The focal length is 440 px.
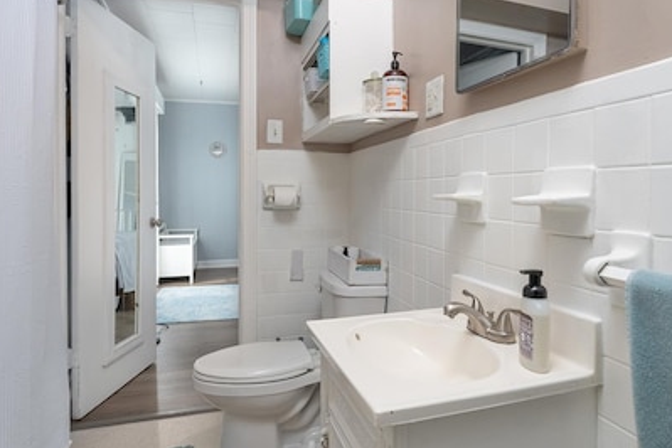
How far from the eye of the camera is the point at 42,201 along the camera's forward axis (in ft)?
5.37

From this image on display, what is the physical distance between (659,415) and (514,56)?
29.4 inches

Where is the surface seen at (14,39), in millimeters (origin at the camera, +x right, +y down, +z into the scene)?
(-962, -568, 1395)

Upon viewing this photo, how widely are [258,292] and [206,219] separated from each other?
3.80 metres

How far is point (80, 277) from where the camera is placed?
2.21 metres

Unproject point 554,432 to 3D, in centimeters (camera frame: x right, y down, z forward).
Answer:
(40, 37, 77)

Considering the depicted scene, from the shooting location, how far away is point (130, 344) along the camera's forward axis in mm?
2620

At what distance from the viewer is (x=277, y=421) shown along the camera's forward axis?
1.77m

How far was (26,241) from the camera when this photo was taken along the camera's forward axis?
1490mm

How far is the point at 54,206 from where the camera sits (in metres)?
1.91

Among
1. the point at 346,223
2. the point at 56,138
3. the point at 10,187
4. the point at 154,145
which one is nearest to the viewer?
the point at 10,187

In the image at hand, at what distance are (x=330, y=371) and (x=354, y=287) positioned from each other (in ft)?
2.27

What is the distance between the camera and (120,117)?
8.17 feet

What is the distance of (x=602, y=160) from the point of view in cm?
74

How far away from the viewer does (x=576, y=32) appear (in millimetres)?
758

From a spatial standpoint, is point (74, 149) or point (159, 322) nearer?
point (74, 149)

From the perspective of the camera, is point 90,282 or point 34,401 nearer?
point 34,401

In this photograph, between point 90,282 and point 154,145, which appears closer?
point 90,282

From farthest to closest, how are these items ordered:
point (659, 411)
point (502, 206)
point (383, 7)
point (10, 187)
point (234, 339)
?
point (234, 339), point (383, 7), point (10, 187), point (502, 206), point (659, 411)

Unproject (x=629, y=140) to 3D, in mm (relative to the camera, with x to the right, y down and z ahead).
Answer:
(501, -143, 681)

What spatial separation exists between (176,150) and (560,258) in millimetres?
5444

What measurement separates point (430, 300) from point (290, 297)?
1.03m

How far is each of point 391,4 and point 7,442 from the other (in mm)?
1851
